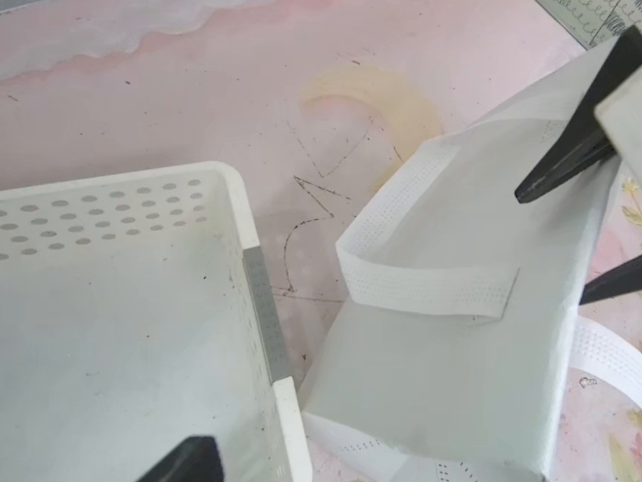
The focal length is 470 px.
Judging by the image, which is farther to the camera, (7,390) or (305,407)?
(7,390)

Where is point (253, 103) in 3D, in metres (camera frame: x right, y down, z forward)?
(-0.059, -0.125, 0.473)

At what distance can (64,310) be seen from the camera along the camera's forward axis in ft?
1.259

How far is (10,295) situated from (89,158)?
0.110 metres

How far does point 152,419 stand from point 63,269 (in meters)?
0.119

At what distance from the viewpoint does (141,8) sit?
503mm

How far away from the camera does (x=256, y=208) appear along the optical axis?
0.429 meters

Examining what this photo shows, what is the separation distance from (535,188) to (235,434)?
266 mm

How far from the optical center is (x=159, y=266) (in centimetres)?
40.0

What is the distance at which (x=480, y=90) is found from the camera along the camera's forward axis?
0.516 m

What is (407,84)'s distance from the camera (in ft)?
1.661

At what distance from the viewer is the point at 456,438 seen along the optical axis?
0.179m

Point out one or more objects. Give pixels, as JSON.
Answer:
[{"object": "bag", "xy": [449, 368]}]

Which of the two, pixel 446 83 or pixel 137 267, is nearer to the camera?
pixel 137 267

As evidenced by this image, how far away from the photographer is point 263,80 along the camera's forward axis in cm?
48.6

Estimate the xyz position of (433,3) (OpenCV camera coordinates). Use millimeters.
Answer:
(142, -286, 567)

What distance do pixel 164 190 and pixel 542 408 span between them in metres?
0.288

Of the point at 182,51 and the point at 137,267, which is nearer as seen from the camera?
the point at 137,267
